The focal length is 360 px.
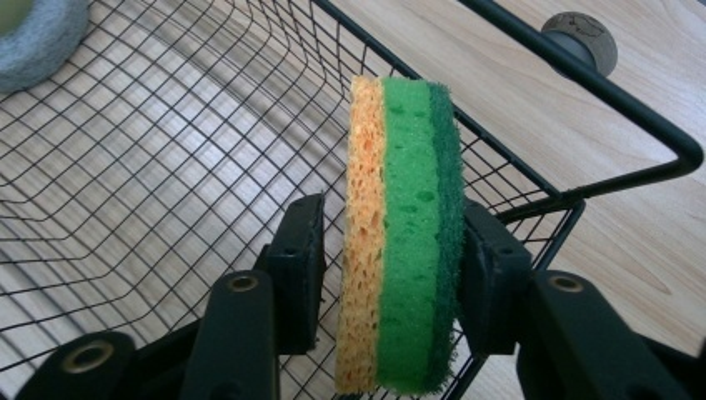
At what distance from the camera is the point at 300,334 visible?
0.244ft

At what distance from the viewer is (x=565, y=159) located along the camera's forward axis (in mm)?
202

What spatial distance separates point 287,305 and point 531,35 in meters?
0.07

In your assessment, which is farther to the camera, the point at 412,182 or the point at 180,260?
the point at 180,260

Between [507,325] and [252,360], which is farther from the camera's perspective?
[507,325]

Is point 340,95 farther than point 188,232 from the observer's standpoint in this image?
Yes

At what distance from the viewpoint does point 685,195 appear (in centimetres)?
20.2

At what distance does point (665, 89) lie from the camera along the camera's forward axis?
0.22 metres

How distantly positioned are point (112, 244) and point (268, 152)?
0.09 m

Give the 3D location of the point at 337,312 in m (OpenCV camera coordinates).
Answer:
(-0.007, 0.054, 0.172)

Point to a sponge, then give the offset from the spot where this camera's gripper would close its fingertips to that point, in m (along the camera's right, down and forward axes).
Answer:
(402,232), offset (0.002, 0.000, -0.036)

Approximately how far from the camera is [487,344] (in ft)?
0.24

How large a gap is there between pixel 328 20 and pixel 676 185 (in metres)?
0.22

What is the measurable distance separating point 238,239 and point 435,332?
4.92 inches

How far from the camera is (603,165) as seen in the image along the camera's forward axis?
7.98 inches

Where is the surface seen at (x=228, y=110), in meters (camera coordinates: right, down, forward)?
(-0.065, -0.047, 0.190)

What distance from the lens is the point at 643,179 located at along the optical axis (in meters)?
0.08

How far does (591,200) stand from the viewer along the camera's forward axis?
7.76 inches
